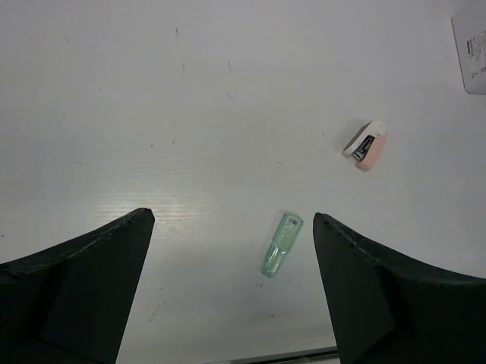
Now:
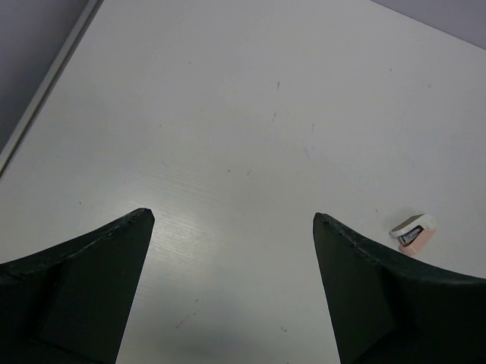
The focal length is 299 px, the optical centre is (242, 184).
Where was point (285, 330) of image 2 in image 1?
[261, 285]
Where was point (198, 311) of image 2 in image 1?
[167, 298]
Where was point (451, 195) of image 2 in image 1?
[397, 91]
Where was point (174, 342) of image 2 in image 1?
[153, 335]
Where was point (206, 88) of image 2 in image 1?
[96, 63]
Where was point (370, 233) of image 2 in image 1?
[322, 160]
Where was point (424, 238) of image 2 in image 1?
[378, 147]
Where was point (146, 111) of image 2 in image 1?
[37, 112]
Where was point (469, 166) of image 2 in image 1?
[410, 53]
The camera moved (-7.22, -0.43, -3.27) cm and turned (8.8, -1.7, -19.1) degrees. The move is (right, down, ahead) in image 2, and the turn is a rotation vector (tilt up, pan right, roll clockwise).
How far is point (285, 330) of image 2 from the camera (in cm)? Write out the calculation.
Same point in image 1: (261, 285)
Lens distortion: small
Without the rotation = (261, 285) rotated by (-8.8, 1.7, 19.1) degrees = (227, 341)
Disparity in x = 227 - 285 = -58 px
Pixels from centre = 227 - 242 = -15 px
Depth = (focal length * move right - pixels from centre * move ahead) / disparity = (299 * (-7.22) - (-15) * (-3.27)) / (-58) = (-2158.78 - 49.05) / (-58) = -2207.83 / (-58) = 38.1 cm
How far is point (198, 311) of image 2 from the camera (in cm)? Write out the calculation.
Same point in image 1: (167, 298)
Lens distortion: small
Without the rotation = (167, 298) rotated by (-8.8, 1.7, 19.1) degrees = (129, 320)
Disparity in x = 129 - 198 = -69 px
Pixels from centre = 129 - 242 = -113 px
Depth = (focal length * move right - pixels from centre * move ahead) / disparity = (299 * (-7.22) - (-113) * (-3.27)) / (-69) = (-2158.78 - 369.51) / (-69) = -2528.29 / (-69) = 36.6 cm
